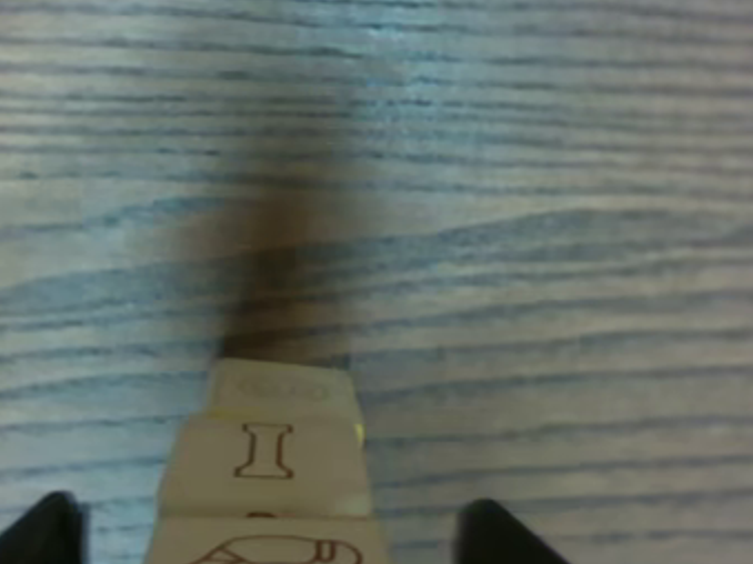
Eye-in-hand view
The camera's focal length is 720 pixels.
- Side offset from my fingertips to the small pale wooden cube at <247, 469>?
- left: 6 millimeters
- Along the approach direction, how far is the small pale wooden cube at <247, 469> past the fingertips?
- 13 millimeters
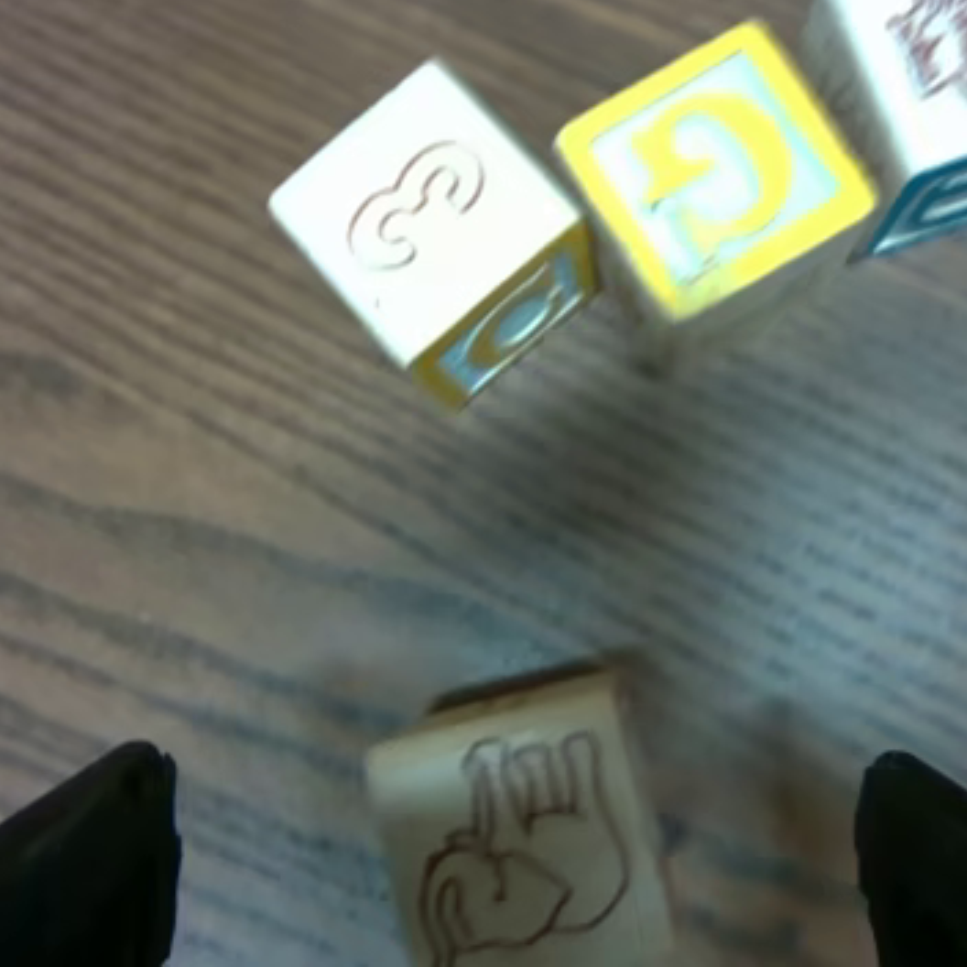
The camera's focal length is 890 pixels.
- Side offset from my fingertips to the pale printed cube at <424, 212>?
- left: 14 millimeters
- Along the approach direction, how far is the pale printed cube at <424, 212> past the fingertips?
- 42 millimeters
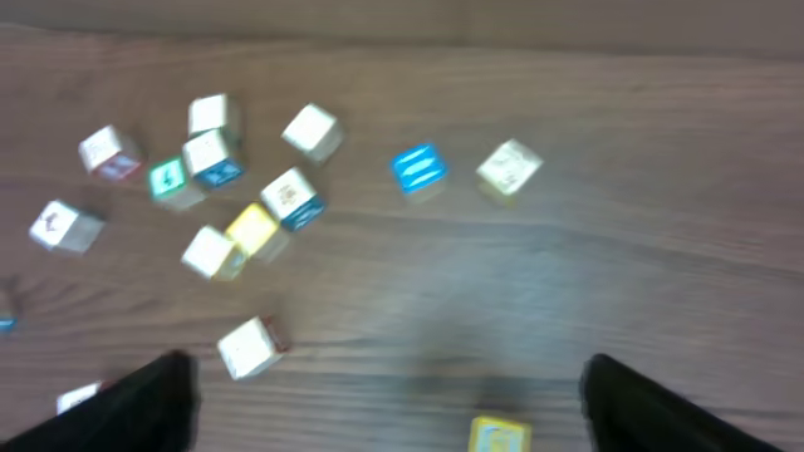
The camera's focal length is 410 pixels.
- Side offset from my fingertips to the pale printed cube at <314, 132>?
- left: 66 millimeters
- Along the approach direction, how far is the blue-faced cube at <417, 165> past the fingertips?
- 211 millimeters
